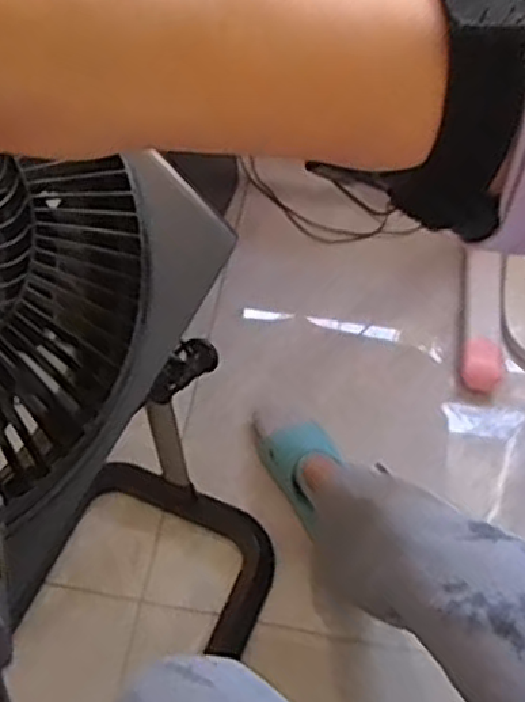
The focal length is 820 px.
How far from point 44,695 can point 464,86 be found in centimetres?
102.1

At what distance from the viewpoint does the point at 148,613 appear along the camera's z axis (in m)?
1.092

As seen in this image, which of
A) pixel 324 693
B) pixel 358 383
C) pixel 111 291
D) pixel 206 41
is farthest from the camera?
pixel 358 383

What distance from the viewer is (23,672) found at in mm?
1065

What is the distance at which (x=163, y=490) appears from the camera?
1150 mm

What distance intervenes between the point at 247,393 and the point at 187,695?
2.259 ft

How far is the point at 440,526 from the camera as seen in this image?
724mm

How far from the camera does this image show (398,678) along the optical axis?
42.42 inches

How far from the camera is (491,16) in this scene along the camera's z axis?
0.205 metres

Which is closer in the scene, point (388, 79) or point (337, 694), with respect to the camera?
point (388, 79)

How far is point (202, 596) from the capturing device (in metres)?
1.106

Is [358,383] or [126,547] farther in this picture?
[358,383]

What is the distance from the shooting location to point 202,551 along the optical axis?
1.127 metres

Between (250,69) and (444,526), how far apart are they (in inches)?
22.76

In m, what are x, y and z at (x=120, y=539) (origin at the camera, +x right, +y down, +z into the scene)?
(-0.192, 0.251, 1.132)

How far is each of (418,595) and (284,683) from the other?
424 mm

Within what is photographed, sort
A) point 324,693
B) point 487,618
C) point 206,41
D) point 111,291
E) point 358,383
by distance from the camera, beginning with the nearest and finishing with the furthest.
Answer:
point 206,41 → point 111,291 → point 487,618 → point 324,693 → point 358,383

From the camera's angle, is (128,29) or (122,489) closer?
(128,29)

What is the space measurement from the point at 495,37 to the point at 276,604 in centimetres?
100.5

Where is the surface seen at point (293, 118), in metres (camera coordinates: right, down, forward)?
(0.008, -0.062, 0.214)

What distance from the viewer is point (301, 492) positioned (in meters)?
1.140

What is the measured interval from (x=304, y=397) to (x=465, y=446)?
250mm

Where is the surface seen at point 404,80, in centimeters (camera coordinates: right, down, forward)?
(3.7, -7.0, 20.9)
